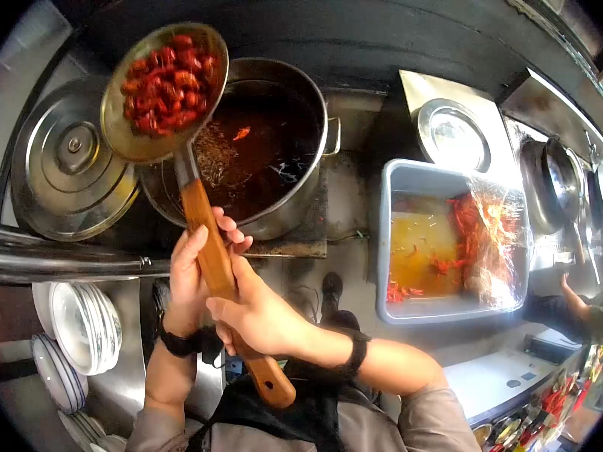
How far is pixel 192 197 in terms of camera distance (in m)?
0.277

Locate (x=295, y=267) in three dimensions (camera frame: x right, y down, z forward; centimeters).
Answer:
(-3.3, 25.1, 137.6)

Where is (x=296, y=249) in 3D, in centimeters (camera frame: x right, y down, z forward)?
(-2.0, 9.6, 95.8)

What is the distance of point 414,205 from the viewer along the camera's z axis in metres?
0.643

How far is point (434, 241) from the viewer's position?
61.7cm

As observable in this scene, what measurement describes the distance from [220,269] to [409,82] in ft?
2.909

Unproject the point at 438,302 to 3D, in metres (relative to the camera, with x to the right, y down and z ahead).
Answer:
(0.379, 0.211, 0.535)

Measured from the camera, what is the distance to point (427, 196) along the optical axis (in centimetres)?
65.9

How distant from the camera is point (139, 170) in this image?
1.695ft

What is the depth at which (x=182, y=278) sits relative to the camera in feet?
0.822

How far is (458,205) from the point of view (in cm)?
59.6

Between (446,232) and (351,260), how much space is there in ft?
2.748

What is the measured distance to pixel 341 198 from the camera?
1383 millimetres

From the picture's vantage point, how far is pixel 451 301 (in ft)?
1.701

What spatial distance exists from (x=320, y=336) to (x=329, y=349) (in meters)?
0.016

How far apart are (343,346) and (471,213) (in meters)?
0.605

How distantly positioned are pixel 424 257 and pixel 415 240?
55 mm
